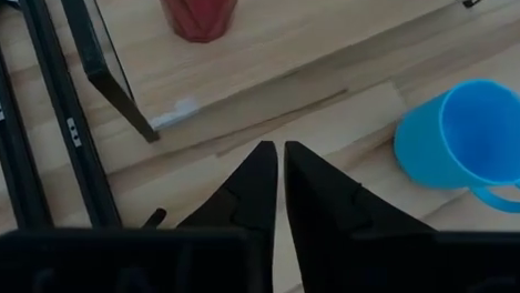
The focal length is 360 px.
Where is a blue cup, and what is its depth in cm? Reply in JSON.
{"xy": [468, 143], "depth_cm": 35.0}
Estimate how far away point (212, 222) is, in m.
0.060
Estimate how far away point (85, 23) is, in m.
0.183
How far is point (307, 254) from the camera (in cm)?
7.9
